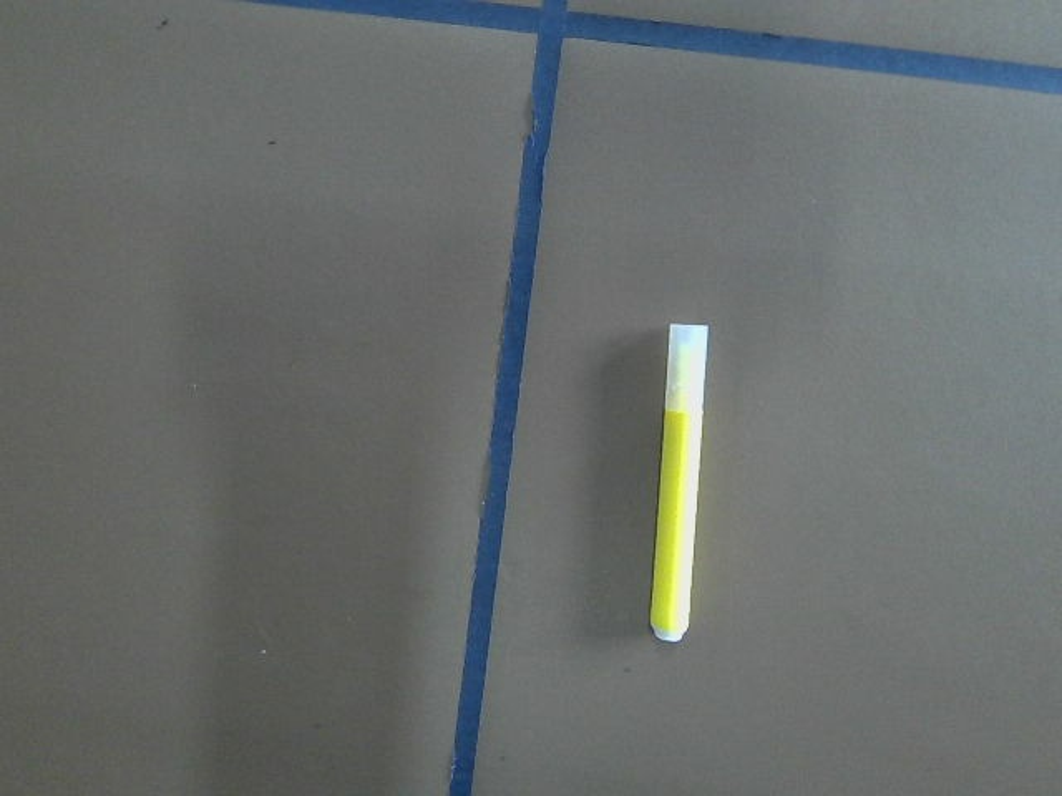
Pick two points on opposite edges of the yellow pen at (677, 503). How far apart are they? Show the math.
True span ≈ 13.3 cm
Edge pixels: (668, 641), (689, 325)
Span in pixels = √((689 − 668)² + (641 − 325)²) = 317 px
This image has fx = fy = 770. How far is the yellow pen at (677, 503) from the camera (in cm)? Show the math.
Distance = focal length × true span / span in pixels = 770 × 13.3 / 317 = 32.3 cm
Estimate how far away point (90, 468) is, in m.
0.329
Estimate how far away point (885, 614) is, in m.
0.328
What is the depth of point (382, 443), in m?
0.326
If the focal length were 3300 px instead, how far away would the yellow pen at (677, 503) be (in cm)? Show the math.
Distance = focal length × true span / span in pixels = 3300 × 13.3 / 317 = 138.5 cm
